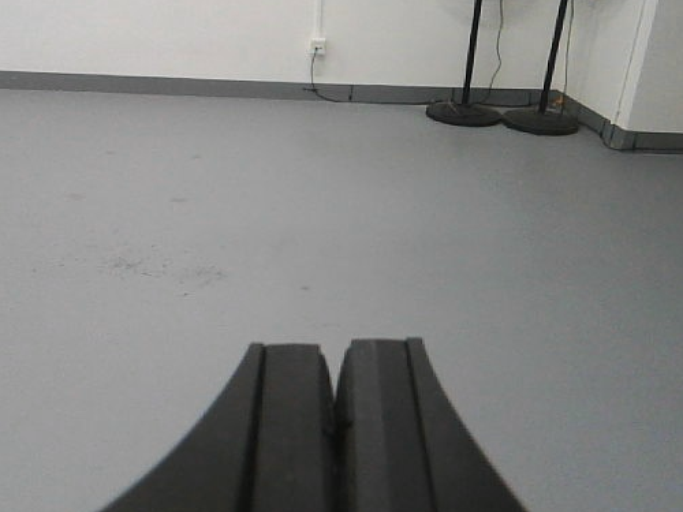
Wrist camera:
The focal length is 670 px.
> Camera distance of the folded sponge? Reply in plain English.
No folded sponge in view, so I can't say.
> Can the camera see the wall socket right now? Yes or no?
Yes
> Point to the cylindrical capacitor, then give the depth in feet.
I don't see the cylindrical capacitor anywhere in the frame.
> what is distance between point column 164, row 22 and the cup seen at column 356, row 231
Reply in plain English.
I don't see any cup in this image.
